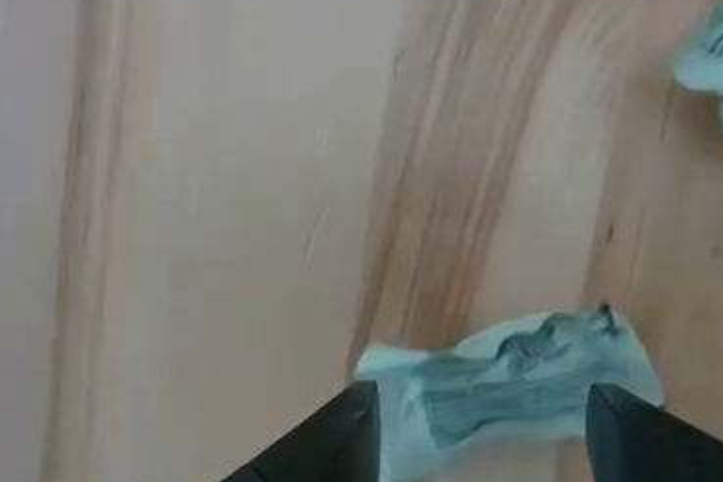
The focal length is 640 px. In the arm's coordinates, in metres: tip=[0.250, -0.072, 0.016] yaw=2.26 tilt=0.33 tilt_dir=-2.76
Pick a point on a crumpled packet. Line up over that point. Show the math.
Crumpled packet: at (506, 377)
Where the gripper would land: (481, 403)
Error right in the picture: about 0.005 m
Error up in the picture: about 0.004 m
Picture right, in the arm's axes = (cos(yaw), sin(yaw)) = (cos(2.26), sin(2.26)) = (-0.636, 0.772)
Picture up, in the arm's axes = (-sin(yaw), cos(yaw)) = (-0.772, -0.636)
Move = error right * picture right + error up * picture up = 0.005 * (-0.636, 0.772) + 0.004 * (-0.772, -0.636) = (-0.006, 0.001) m
Goal = tip + move = (0.250, -0.072) + (-0.006, 0.001) = (0.244, -0.071) m
Distance to move = sqrt((-0.006)^2 + 0.001^2) = 0.006 m
Already lined up (within 0.02 m)? 0.006 < 0.02, so yes
